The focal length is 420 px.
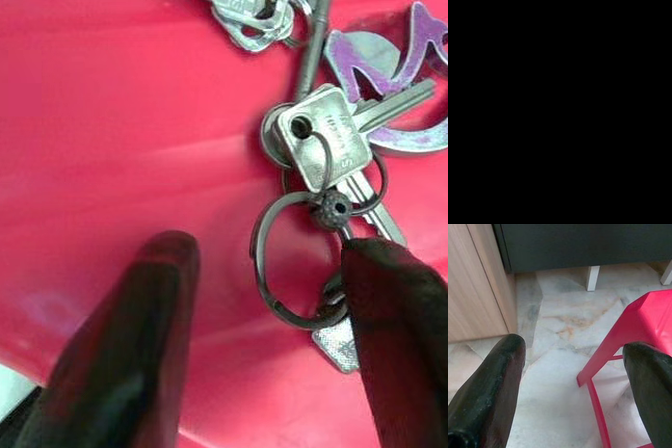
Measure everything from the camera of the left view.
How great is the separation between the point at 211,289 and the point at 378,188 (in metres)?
0.054

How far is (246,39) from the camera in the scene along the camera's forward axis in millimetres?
111

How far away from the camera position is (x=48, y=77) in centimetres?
10.5

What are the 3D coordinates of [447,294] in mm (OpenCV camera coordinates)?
(36, 11, 65)

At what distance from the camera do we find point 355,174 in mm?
106

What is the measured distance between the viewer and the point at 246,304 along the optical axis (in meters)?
0.106

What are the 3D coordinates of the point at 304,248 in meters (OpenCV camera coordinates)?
(0.021, 0.007, 0.110)

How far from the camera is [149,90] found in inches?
4.29

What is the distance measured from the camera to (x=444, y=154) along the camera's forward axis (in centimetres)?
12.2

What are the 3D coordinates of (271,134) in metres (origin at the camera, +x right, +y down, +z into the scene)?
(0.012, -0.023, 0.107)

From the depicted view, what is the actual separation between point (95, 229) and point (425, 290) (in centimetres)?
7.4

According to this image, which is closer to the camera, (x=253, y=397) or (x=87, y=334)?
(x=87, y=334)

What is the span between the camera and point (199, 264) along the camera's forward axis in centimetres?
9.7

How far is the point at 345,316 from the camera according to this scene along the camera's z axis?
0.105 m

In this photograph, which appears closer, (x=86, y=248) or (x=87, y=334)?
(x=87, y=334)

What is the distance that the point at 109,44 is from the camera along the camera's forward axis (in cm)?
10.8

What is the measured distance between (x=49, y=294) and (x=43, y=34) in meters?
0.064

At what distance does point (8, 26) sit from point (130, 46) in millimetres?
29

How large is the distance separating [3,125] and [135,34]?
0.040m

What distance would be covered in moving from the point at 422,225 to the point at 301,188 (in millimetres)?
40
